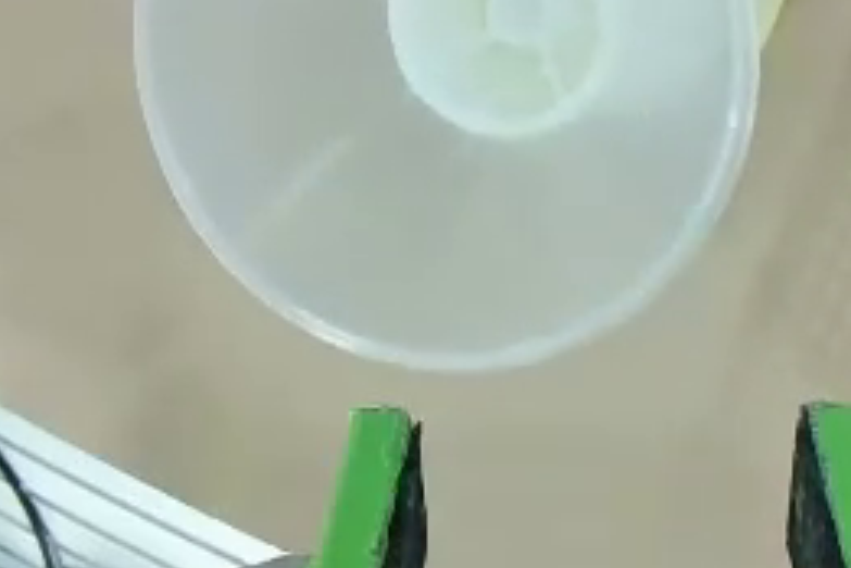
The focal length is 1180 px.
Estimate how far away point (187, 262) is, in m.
0.447
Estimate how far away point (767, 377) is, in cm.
41.0
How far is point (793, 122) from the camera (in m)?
0.386
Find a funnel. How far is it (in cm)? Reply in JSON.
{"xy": [464, 40], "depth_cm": 22.7}
